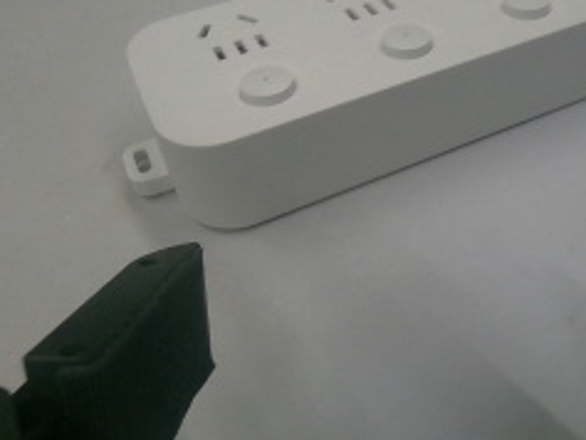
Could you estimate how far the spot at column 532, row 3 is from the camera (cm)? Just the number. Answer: 15.4
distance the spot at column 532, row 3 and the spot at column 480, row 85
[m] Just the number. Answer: 0.032
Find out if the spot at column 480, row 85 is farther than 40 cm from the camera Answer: nope
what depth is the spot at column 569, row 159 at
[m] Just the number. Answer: 0.157
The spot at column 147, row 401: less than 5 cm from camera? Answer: nope
